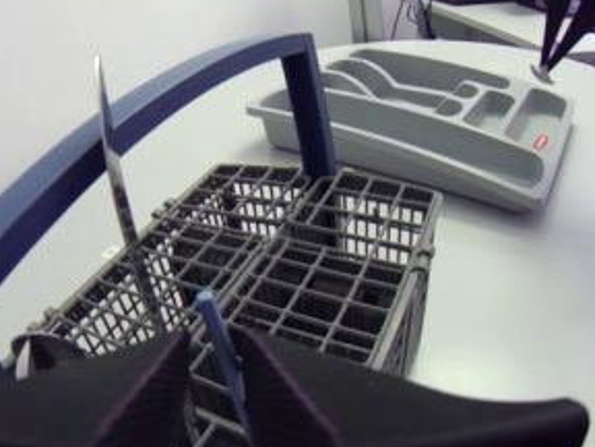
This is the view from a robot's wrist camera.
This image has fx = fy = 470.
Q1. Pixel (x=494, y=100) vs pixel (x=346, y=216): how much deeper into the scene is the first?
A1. around 31.9 cm

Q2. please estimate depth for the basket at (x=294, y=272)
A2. around 21.5 cm

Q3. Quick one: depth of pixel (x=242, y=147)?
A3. around 59.8 cm

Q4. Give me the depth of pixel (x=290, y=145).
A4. around 56.2 cm

